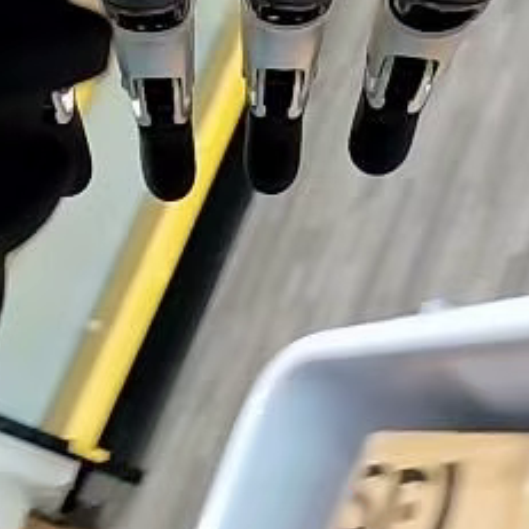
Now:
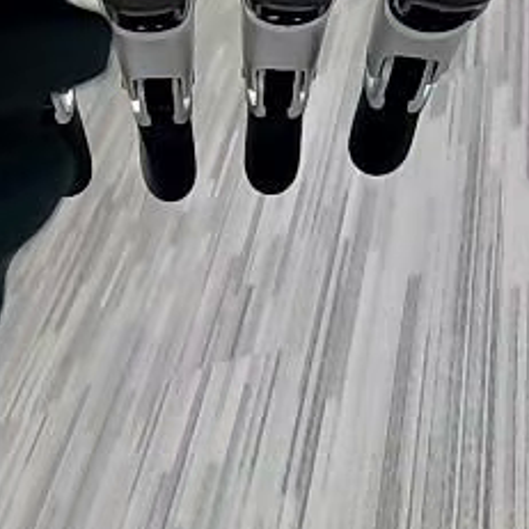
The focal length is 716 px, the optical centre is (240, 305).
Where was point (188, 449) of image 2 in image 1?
out of view
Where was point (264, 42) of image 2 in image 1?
on the gripper
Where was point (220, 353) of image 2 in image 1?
out of view
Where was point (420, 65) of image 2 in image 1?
on the gripper
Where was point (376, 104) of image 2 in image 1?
on the gripper
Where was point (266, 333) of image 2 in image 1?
out of view
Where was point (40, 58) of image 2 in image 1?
on the gripper
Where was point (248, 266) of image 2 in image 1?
out of view
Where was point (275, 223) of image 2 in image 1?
out of view
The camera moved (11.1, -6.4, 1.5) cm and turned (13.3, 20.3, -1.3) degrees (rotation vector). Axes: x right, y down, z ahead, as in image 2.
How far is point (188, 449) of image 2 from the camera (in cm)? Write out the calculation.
Same point in image 1: out of view, so can't triangulate
Depth by eye: about 91.0 cm
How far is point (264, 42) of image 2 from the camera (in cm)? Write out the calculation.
Same point in image 1: it moves with the camera, so can't triangulate
Depth by eye: about 14.8 cm
